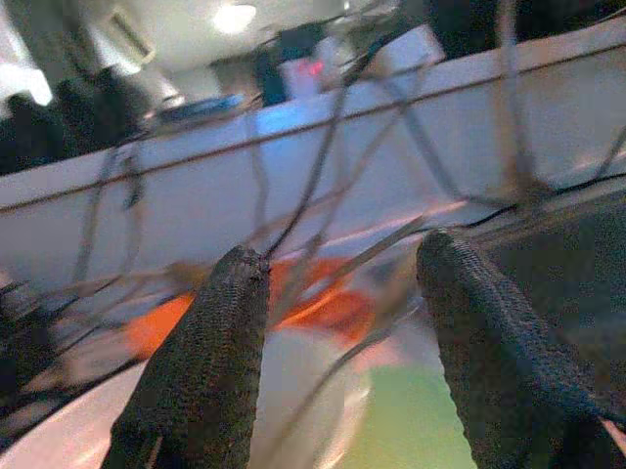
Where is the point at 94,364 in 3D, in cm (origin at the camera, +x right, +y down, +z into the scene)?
(-23.2, 14.0, 41.6)

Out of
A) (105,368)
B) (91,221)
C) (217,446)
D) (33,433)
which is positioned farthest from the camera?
(91,221)

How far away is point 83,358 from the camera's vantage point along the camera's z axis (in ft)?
1.429

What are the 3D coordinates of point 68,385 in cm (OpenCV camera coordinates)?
(-24.3, 15.2, 39.1)

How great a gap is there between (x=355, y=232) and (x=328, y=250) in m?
0.047

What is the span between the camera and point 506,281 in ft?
0.244

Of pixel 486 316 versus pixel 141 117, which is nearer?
pixel 486 316

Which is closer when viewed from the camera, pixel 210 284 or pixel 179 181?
pixel 210 284

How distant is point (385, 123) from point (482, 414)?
50.6cm

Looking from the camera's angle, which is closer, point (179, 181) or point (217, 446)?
point (217, 446)

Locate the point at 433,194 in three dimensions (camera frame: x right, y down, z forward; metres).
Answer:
(0.170, -0.053, 0.566)

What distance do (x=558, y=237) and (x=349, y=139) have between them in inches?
11.75

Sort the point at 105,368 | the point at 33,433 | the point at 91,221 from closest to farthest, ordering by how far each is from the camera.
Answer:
the point at 33,433
the point at 105,368
the point at 91,221

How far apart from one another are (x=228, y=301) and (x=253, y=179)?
460mm

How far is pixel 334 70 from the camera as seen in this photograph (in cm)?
52.4

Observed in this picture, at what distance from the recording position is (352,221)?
553 millimetres

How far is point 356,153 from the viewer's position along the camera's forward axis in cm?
53.9

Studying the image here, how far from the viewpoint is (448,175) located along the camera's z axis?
564mm

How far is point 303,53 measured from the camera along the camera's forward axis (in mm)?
553

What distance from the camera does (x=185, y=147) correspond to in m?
0.492

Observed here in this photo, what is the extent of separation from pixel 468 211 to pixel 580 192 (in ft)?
0.575

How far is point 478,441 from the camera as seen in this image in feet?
0.238

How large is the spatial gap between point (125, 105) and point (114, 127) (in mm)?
33
